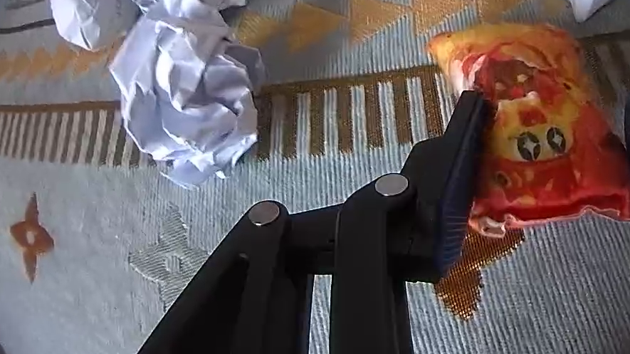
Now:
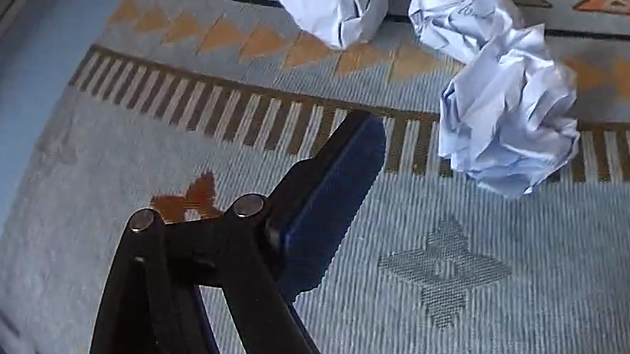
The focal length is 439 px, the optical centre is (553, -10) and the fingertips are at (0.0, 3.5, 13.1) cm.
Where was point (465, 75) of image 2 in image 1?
[124, 59]
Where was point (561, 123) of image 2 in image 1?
[230, 95]
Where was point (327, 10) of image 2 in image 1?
[71, 16]
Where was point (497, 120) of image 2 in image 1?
[138, 104]
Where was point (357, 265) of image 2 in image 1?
[116, 264]
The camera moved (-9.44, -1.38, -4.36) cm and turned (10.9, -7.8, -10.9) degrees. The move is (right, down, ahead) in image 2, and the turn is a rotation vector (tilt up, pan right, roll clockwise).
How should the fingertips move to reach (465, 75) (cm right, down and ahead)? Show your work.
Match in image 1: (124, 59)
Lens distortion: too large to triangulate
Depth by eye: about 14.0 cm
Right of the camera = (x - centre x) * depth / focal length = (465 - 553) * 14.0 / 439 = -2.8 cm
Down from the camera = (y - centre y) * depth / focal length = (75 - (-10)) * 14.0 / 439 = 2.7 cm
From the fingertips = (right, down, depth) - fingertips = (-2.8, 2.7, 14.0) - (0.0, 3.5, 13.1) = (-2.8, -0.8, 0.9) cm
If I closed now, would that point be between the fingertips? maybe
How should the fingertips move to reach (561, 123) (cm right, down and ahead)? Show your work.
Match in image 1: (230, 95)
Lens distortion: too large to triangulate
Depth by eye: about 15.4 cm
Right of the camera = (x - centre x) * depth / focal length = (561 - 553) * 15.4 / 439 = 0.3 cm
Down from the camera = (y - centre y) * depth / focal length = (123 - (-10)) * 15.4 / 439 = 4.7 cm
From the fingertips = (right, down, depth) - fingertips = (0.3, 4.7, 15.4) - (0.0, 3.5, 13.1) = (0.3, 1.2, 2.3) cm
If I closed now, would that point be between the fingertips? no
